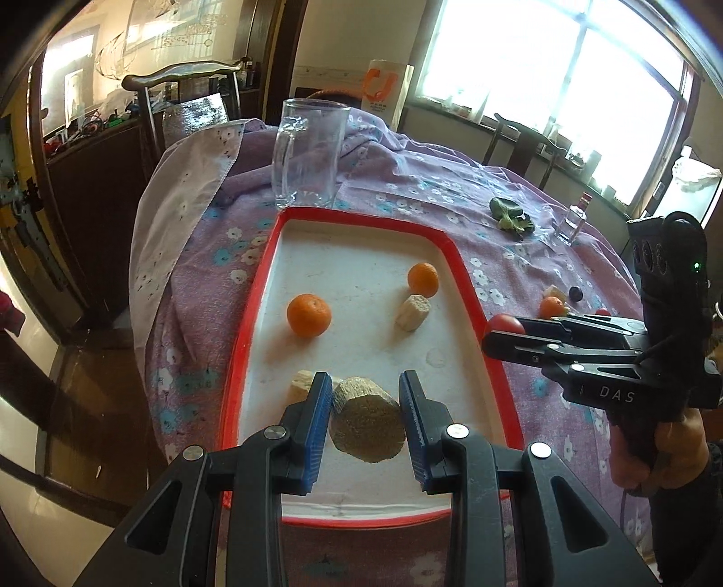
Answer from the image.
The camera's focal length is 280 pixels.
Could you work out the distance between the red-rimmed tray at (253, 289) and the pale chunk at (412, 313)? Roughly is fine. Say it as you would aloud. Thirteen centimetres
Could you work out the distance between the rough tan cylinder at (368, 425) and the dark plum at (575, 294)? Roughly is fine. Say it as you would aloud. Forty-four centimetres
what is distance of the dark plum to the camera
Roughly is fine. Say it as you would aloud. Thirty-six centimetres
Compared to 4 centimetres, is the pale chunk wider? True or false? False
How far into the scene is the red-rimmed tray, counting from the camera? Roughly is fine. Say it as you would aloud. Twenty-one centimetres
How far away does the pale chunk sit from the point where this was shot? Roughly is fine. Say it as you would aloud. Twenty-four centimetres
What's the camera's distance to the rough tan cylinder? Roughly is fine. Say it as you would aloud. Eleven centimetres
